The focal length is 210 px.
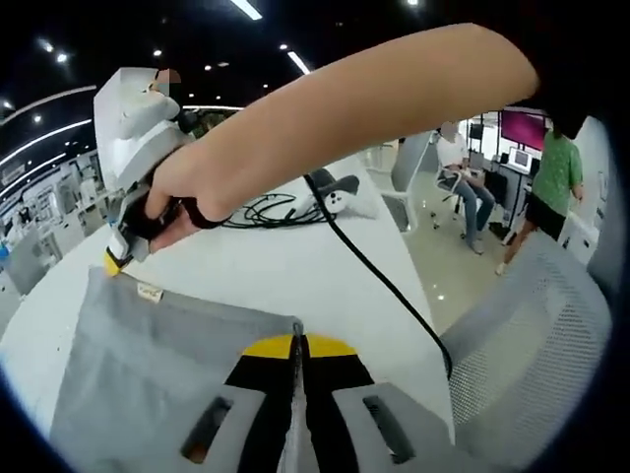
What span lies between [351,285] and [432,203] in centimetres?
319.7

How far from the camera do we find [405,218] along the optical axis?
1019 millimetres

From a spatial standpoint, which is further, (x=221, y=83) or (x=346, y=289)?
(x=221, y=83)

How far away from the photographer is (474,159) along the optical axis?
3.431 m

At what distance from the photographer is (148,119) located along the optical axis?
108mm

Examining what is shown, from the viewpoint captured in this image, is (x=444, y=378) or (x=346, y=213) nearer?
(x=444, y=378)

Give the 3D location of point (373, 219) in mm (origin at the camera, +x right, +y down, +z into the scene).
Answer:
(161, -52, 496)

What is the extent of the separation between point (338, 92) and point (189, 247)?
44.8 cm

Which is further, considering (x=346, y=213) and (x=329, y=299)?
(x=346, y=213)

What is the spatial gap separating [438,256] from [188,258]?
6.684 ft

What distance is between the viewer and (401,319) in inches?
9.33

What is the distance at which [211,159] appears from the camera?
4.36 inches

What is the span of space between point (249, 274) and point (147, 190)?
22.7cm

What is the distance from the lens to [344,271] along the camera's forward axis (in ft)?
1.090

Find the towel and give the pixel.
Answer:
[148,345]

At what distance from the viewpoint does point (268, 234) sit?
0.457m

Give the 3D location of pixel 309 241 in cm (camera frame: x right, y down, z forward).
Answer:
(0.3, 0.3, 41.9)

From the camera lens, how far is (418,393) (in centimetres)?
14.6
